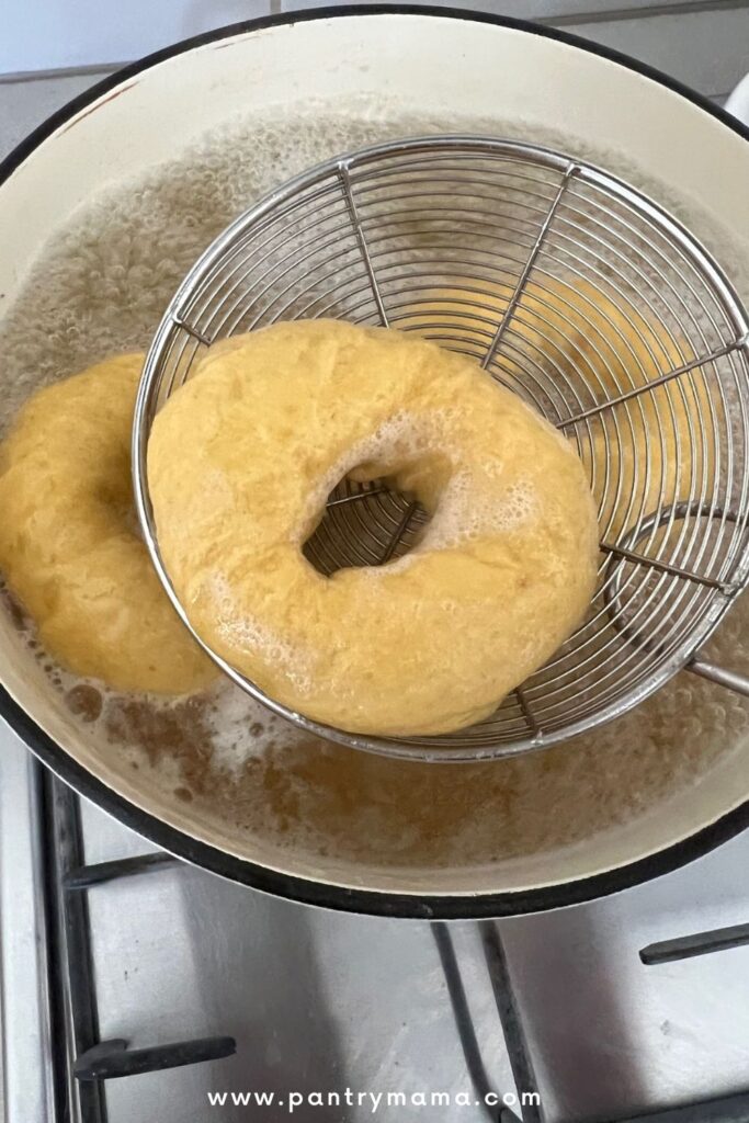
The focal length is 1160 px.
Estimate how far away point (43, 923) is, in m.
0.305
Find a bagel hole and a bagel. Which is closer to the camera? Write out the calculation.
Bagel hole: pixel (365, 525), depth ≈ 31.5 cm
Bagel: pixel (410, 603), depth ≈ 24.6 cm
Depths: 24.6 < 31.5
Closer: bagel
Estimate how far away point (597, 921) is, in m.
0.318
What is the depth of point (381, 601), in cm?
24.7
